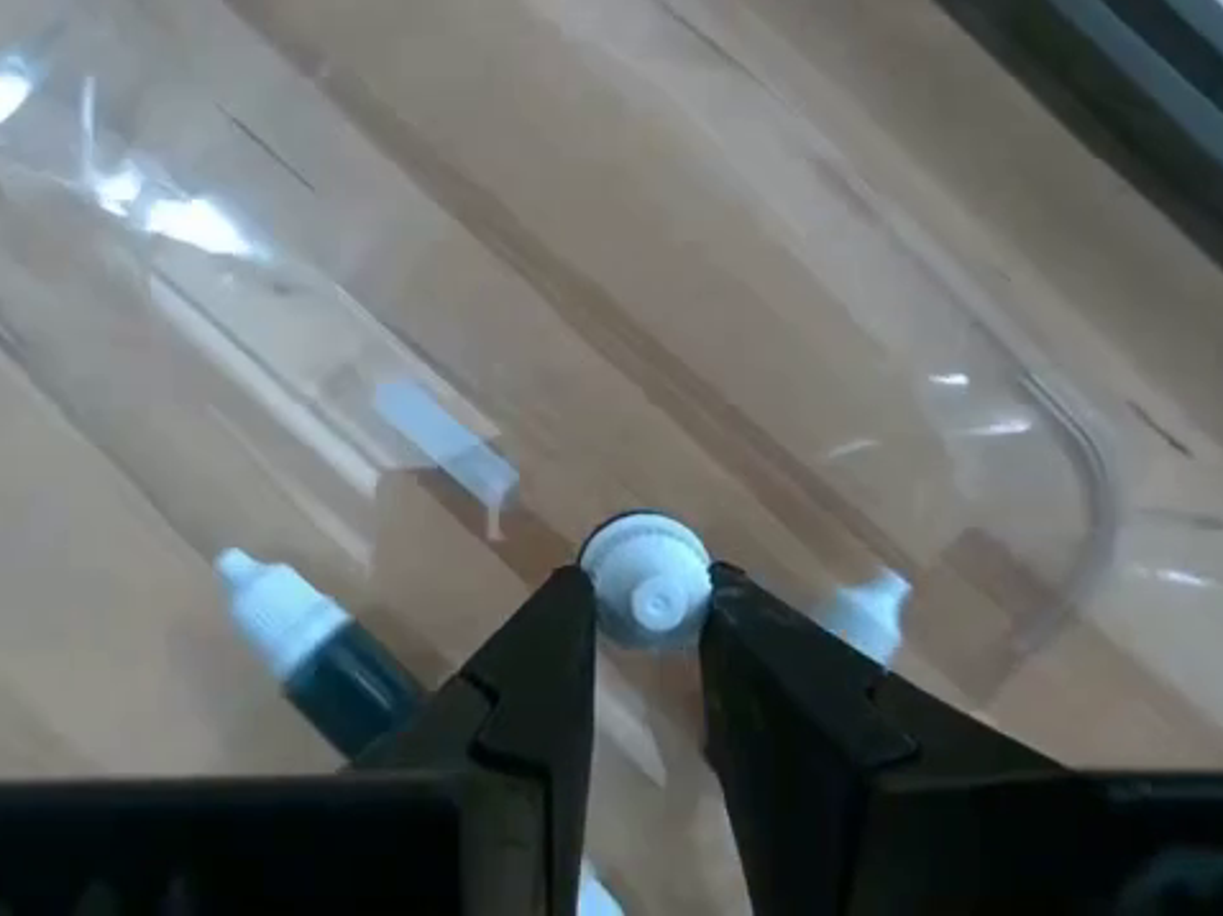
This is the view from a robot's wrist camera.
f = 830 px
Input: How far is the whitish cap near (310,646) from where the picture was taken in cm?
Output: Depth: 15 centimetres.
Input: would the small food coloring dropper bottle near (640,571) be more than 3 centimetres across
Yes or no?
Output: No.
